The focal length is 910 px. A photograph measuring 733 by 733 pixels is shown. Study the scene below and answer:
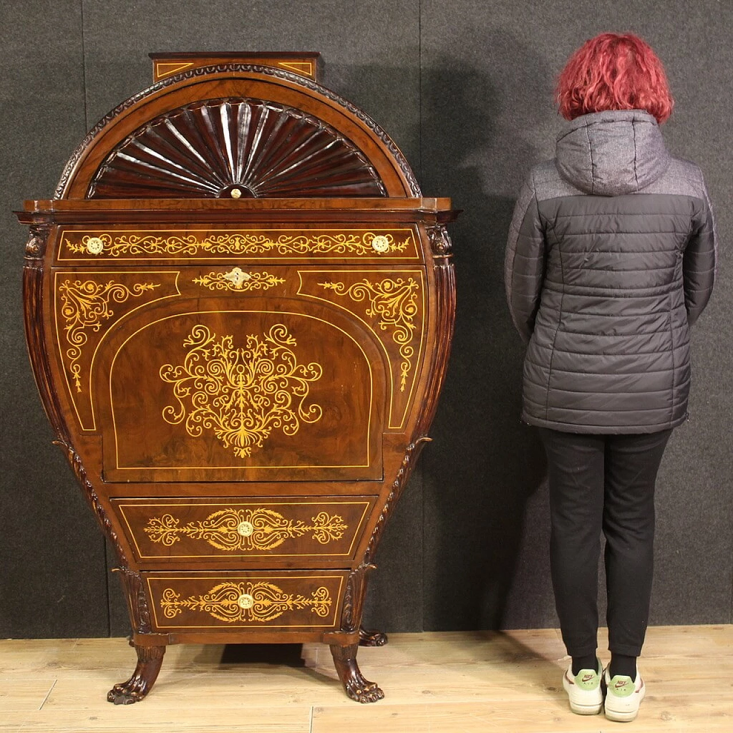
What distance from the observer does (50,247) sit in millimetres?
2238

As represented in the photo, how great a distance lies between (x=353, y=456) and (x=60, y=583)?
1.21 meters

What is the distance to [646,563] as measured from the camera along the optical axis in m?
2.39

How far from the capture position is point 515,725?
7.84ft

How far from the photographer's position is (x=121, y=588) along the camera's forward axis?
2932 mm

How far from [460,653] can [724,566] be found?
0.93m

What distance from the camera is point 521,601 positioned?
297 cm

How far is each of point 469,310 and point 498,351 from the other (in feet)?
0.53

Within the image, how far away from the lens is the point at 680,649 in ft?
9.27

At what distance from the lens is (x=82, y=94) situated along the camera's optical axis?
2.73 m

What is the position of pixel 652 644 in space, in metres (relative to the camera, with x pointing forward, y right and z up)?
(2.86, 0.90, -0.88)

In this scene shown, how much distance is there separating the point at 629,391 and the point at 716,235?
1.60 ft

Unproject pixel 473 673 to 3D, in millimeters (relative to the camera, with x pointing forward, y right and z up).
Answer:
(2689, 319, -911)

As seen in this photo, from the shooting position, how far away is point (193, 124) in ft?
7.40

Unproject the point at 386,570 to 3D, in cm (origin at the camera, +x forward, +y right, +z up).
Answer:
(295, 6, -66)

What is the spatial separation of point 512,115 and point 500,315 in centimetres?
61

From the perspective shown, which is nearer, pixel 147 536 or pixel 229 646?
pixel 147 536

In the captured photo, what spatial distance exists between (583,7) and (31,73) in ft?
5.48

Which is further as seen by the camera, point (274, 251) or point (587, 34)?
point (587, 34)

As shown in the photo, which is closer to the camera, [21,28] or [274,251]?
[274,251]

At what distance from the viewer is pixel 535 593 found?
9.76ft
